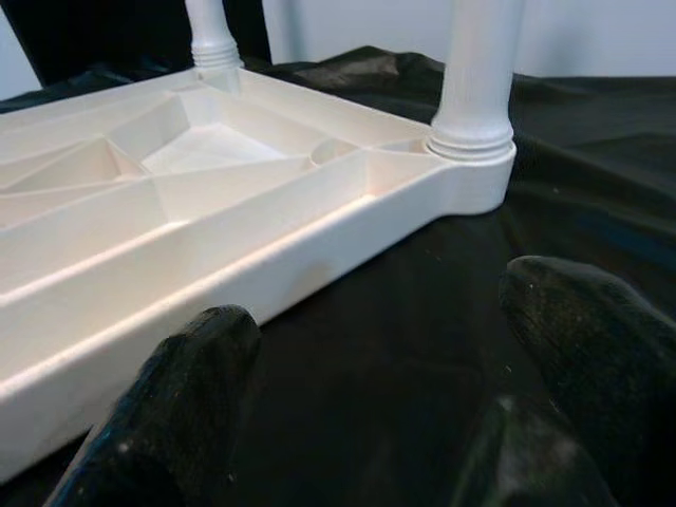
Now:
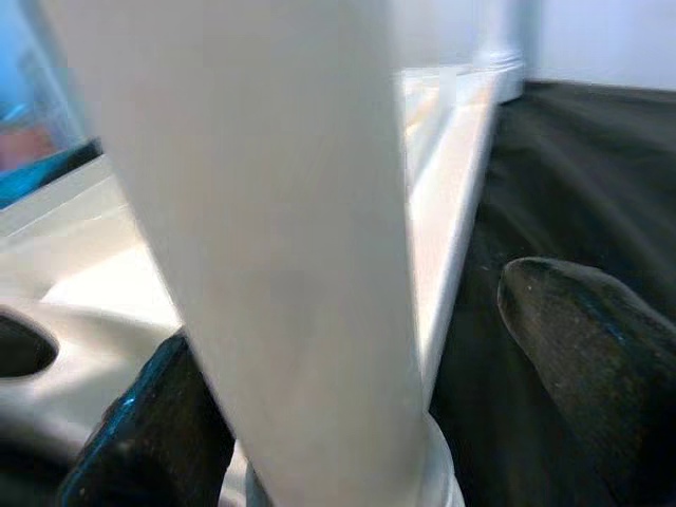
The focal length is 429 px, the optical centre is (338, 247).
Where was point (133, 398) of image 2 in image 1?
on the gripper
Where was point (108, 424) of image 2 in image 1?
on the gripper
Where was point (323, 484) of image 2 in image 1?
out of view
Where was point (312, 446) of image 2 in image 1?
out of view
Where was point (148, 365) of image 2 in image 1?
on the gripper
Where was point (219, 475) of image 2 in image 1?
on the gripper
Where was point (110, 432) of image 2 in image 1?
on the gripper
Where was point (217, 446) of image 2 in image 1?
on the gripper
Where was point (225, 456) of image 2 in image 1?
on the gripper
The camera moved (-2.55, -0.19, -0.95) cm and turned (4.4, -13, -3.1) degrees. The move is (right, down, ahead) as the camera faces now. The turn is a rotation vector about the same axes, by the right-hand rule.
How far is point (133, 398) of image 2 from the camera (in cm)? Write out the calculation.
Same point in image 1: it moves with the camera, so can't triangulate
Depth by eye ≈ 6.1 cm
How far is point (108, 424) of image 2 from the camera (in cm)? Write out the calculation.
Same point in image 1: it moves with the camera, so can't triangulate
Depth by eye ≈ 6.1 cm
